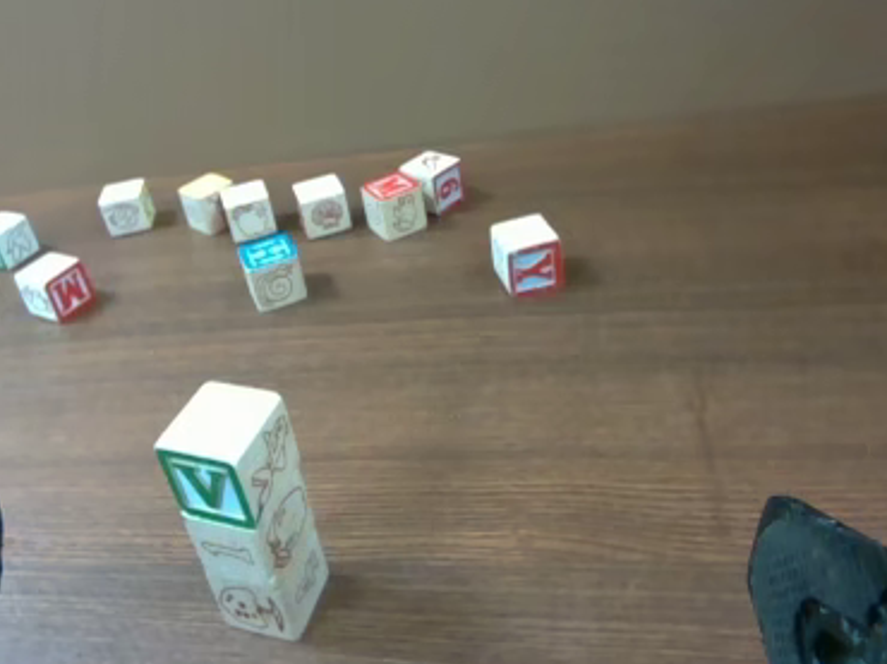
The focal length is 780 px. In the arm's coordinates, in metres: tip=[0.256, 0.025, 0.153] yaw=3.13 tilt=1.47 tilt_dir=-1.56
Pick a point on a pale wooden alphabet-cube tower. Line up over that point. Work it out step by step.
Pale wooden alphabet-cube tower: at (226, 449)
Going straight down, the gripper lands: below the image
Error right in the image ≈ -0.059 m
Error up in the image ≈ 0.101 m
Image right, in the arm's axes = (cos(yaw), sin(yaw)) = (cos(3.13), sin(3.13)) = (-1.000, 0.012)
Image up, in the arm's axes = (-sin(yaw), cos(yaw)) = (-0.012, -1.000)
Move = error right × image right + error up × image up = -0.059 × (-1.000, 0.012) + 0.101 × (-0.012, -1.000) = (0.058, -0.102) m
Target = tip + move = (0.256, 0.025) + (0.058, -0.102) = (0.314, -0.077) m
Length of the move = √(0.058² + (-0.102)²) = 0.117 m
Lined up to begin with (within 0.02 m)? 0.117 ≥ 0.02, so no
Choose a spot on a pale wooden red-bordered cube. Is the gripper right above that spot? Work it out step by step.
Pale wooden red-bordered cube: at (56, 286)
Going straight down, the gripper lands: below the image
Error right in the image ≈ -0.226 m
Error up in the image ≈ 0.329 m
Image right, in the arm's axes = (cos(yaw), sin(yaw)) = (cos(3.13), sin(3.13)) = (-1.000, 0.012)
Image up, in the arm's axes = (-sin(yaw), cos(yaw)) = (-0.012, -1.000)
Move = error right × image right + error up × image up = -0.226 × (-1.000, 0.012) + 0.329 × (-0.012, -1.000) = (0.222, -0.332) m
Target = tip + move = (0.256, 0.025) + (0.222, -0.332) = (0.478, -0.307) m
Length of the move = √(0.222² + (-0.332)²) = 0.399 m
Lined up (within 0.02 m)? 0.399 ≥ 0.02, so no
